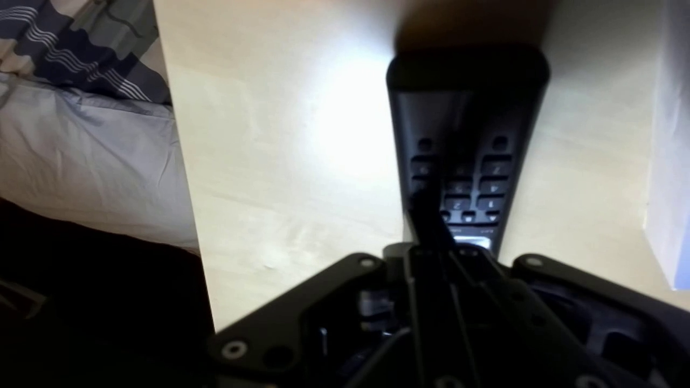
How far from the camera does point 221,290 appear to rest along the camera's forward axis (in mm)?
323

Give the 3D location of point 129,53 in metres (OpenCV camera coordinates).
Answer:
(-0.350, -0.226, 0.636)

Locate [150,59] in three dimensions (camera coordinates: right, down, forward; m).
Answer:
(-0.321, -0.220, 0.646)

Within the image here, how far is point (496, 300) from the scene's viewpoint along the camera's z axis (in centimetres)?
9.5

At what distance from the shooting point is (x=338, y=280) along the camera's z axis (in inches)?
4.31

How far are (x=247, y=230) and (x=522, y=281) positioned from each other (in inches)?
7.13

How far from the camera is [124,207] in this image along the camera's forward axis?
822 mm

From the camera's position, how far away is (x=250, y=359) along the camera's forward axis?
8.2 cm

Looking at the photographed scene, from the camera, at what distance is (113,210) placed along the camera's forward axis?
0.84 m

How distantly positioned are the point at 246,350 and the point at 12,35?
823mm

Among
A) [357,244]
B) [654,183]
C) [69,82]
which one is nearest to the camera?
[654,183]

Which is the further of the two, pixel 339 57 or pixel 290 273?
pixel 290 273

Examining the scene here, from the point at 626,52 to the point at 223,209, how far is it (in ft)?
0.67

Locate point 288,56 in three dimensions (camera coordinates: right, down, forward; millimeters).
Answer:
(-23, -53, 153)

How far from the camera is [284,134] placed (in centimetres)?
18.3

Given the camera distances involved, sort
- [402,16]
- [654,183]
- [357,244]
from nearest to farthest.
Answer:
[402,16]
[654,183]
[357,244]

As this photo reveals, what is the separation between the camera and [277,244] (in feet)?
0.84

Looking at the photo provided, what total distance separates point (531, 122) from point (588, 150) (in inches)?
1.94

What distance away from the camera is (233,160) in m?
0.20

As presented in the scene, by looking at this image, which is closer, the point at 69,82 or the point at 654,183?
the point at 654,183

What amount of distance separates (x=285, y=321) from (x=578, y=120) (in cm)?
13.3

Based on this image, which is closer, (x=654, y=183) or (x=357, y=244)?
(x=654, y=183)

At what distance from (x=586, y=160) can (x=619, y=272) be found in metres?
0.10
